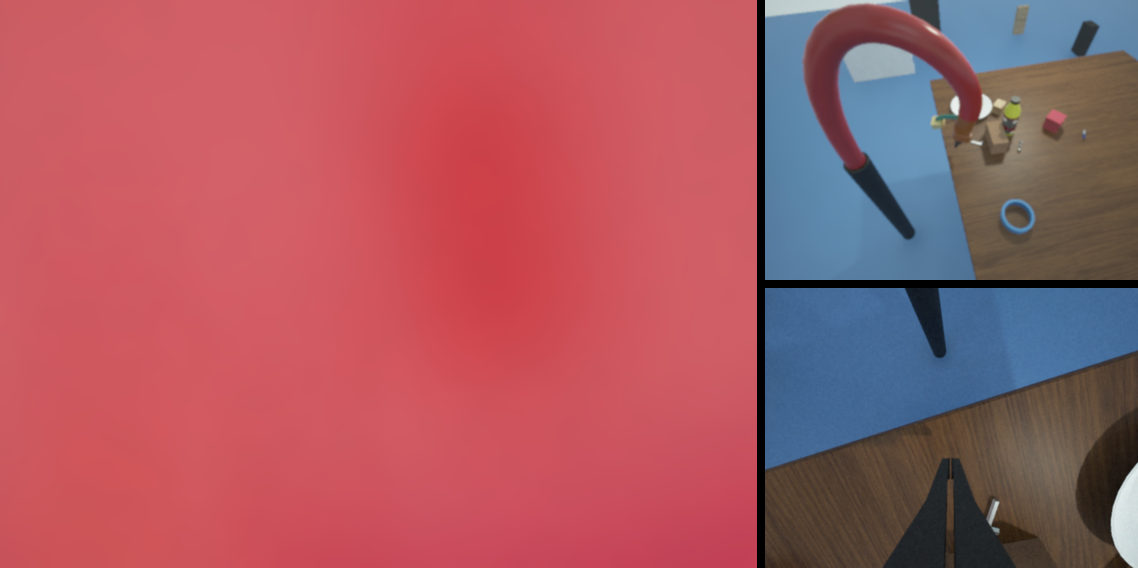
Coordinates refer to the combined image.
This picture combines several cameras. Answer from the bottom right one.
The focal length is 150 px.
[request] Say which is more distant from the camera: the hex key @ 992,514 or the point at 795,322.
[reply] The point at 795,322.
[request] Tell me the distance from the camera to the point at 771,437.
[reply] 1.100 m.
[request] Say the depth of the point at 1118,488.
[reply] 0.154 m.
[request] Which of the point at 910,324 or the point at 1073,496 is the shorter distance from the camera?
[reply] The point at 1073,496.
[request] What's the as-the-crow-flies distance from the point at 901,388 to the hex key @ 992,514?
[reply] 1.018 m.
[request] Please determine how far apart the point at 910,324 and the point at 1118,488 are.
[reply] 1.152 m.
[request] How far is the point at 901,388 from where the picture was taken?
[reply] 1.022 m.
